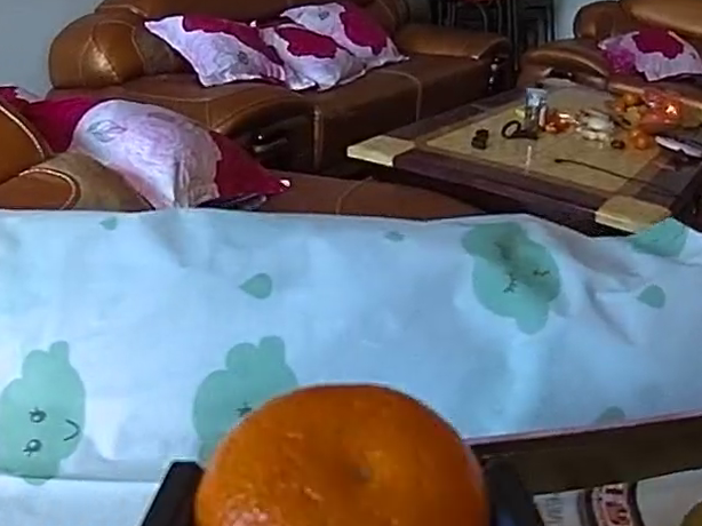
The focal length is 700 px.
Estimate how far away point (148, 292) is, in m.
0.296
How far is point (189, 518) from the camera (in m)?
0.099
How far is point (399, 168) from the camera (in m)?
1.619
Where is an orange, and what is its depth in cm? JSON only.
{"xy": [338, 509], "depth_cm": 9.3}
